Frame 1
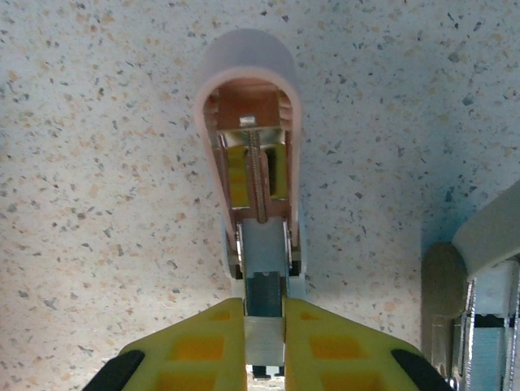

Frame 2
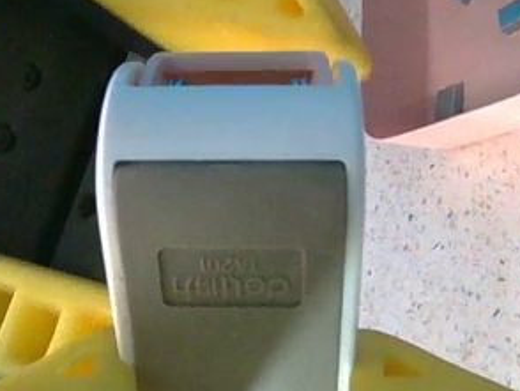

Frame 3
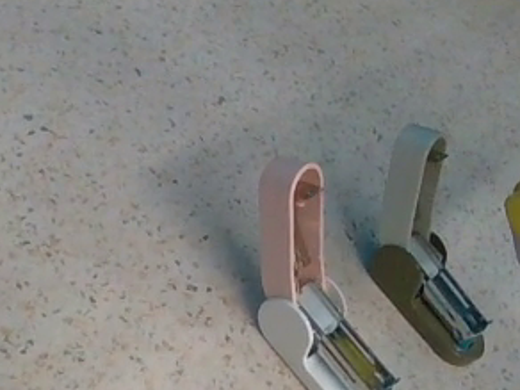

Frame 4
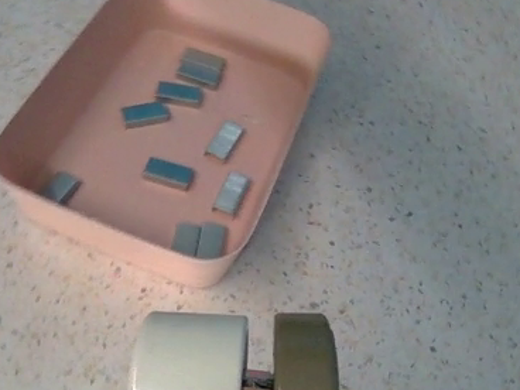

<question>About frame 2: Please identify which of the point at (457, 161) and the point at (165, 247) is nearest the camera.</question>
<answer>the point at (165, 247)</answer>
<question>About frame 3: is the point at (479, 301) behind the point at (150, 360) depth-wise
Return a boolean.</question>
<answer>true</answer>
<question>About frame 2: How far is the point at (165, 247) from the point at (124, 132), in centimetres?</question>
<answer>around 1.3 centimetres</answer>
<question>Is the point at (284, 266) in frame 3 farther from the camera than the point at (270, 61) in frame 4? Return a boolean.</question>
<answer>false</answer>
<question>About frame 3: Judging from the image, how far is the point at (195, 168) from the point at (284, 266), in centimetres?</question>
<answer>around 8.2 centimetres</answer>
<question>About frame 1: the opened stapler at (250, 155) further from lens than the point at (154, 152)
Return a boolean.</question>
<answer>false</answer>
